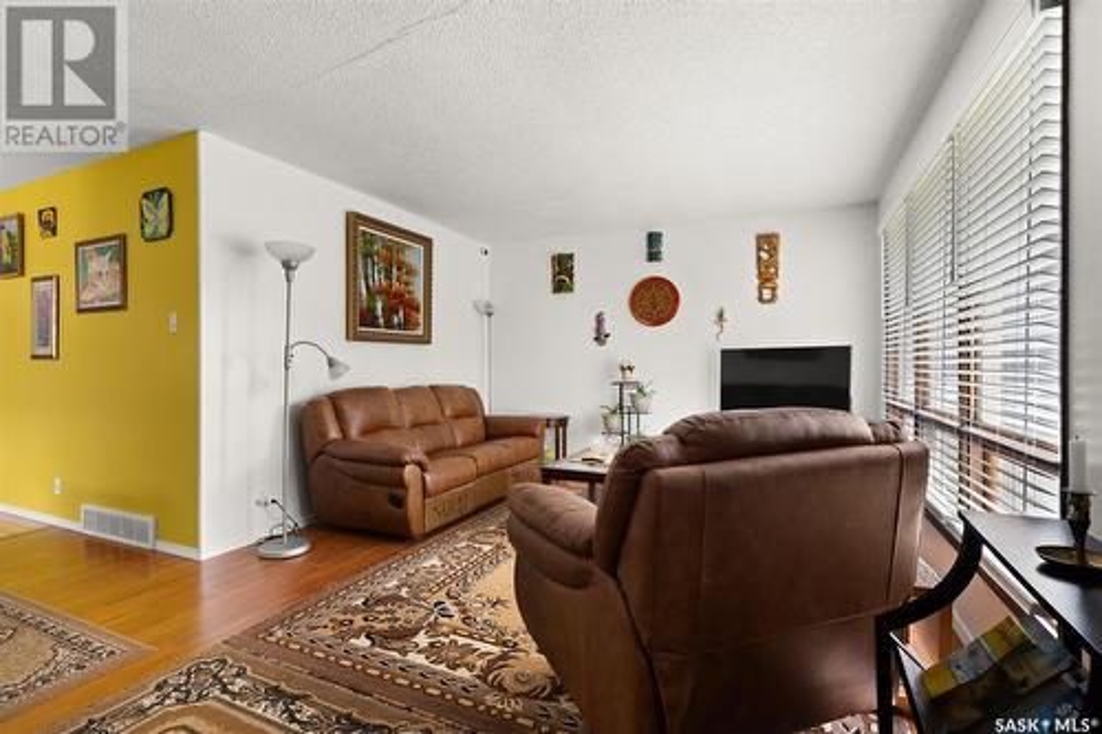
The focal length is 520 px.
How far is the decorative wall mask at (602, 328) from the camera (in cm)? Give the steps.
Opposite edges: (603, 311), (600, 346)
True span ≈ 36.0 cm
Apparent span = √((603 - 600)² + (346 - 311)²) = 35 px
Depth = focal length × true span / apparent span = 520 × 36.0 / 35 = 534.9 cm
